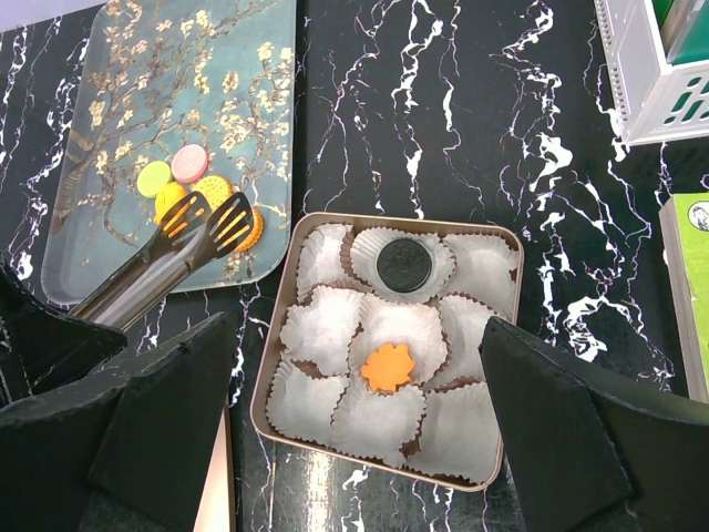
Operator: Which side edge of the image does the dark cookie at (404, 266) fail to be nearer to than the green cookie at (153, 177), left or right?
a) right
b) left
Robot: b)
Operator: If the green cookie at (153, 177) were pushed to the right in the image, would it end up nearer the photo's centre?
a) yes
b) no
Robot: a)
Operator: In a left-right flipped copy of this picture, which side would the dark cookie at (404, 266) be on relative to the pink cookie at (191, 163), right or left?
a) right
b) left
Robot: b)
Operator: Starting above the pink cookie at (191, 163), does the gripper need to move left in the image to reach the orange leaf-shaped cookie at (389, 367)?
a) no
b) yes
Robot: a)
